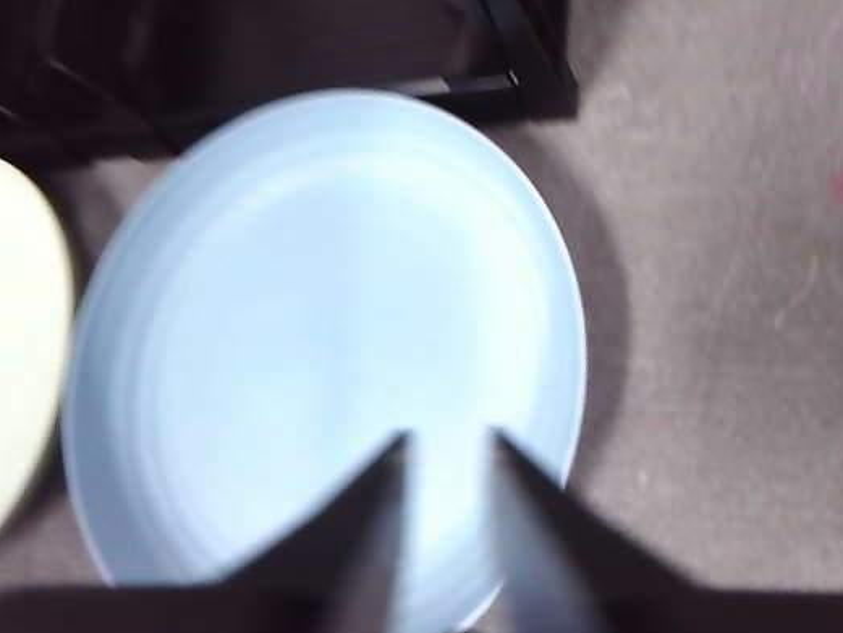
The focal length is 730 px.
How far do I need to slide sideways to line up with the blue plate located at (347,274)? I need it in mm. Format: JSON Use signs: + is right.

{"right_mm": -40}

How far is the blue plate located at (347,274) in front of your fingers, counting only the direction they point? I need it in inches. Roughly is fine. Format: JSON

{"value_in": 6}

